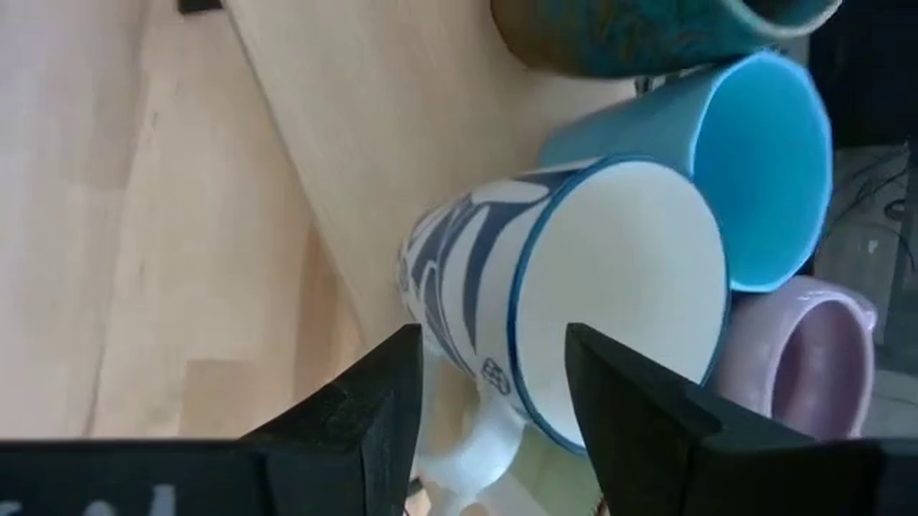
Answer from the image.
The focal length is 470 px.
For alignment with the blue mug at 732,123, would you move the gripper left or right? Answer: Right, I think.
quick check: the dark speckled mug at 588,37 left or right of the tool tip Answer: Right, as far as I can tell.
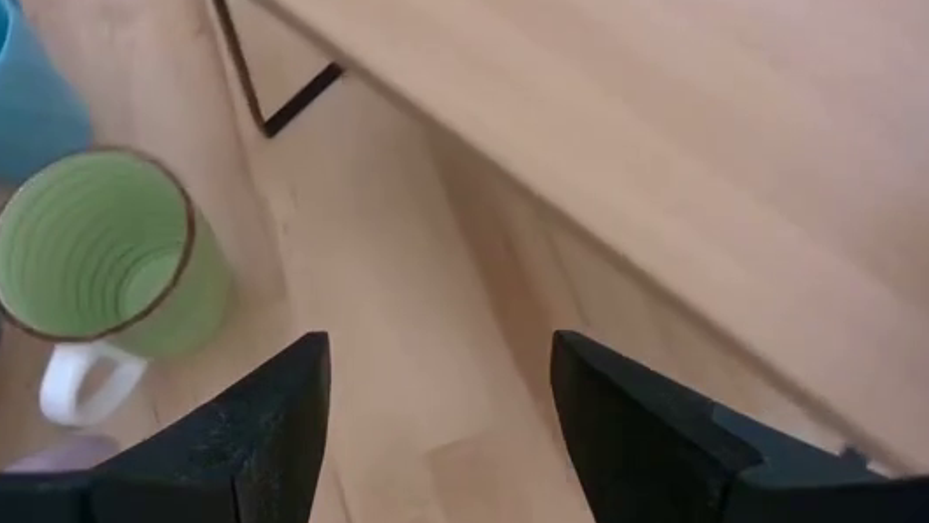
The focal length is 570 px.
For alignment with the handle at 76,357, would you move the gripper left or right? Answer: Left, I think.
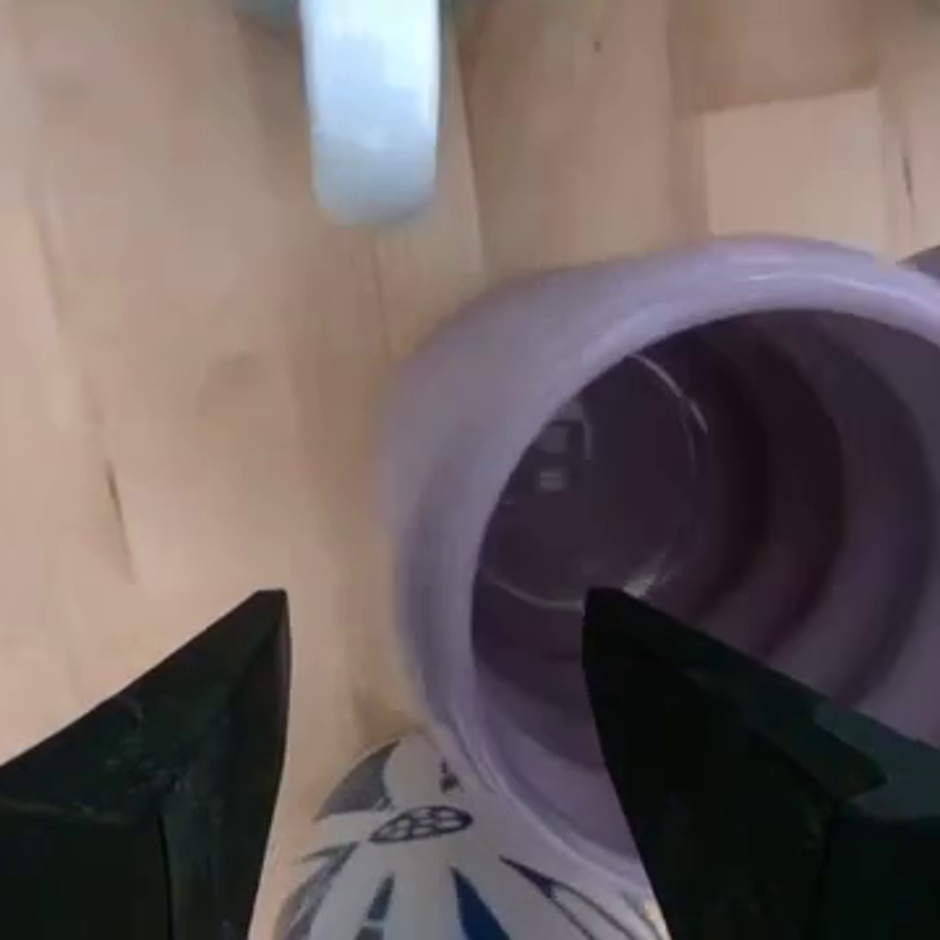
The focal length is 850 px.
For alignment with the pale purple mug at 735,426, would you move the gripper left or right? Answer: Right, I think.
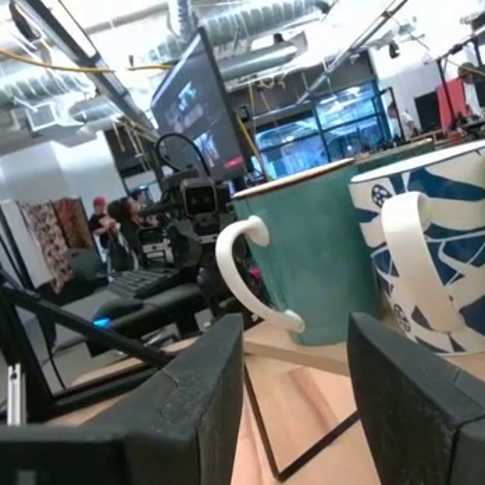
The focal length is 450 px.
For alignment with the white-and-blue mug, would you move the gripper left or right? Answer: Right, I think.
